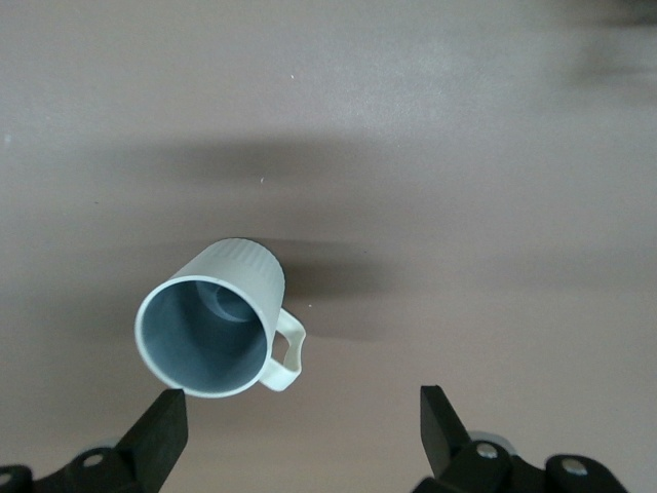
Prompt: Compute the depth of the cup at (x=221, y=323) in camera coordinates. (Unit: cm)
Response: It's roughly 33.4 centimeters from the lens.

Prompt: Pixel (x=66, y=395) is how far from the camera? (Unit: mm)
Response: Around 370 millimeters.

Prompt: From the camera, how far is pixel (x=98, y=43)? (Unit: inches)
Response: The depth is 11.1 inches.

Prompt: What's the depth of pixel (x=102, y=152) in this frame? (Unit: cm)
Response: 30.5 centimeters from the camera.

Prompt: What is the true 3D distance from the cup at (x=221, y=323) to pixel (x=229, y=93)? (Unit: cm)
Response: About 18.2 centimeters apart.

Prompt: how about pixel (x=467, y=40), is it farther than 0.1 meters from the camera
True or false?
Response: True.

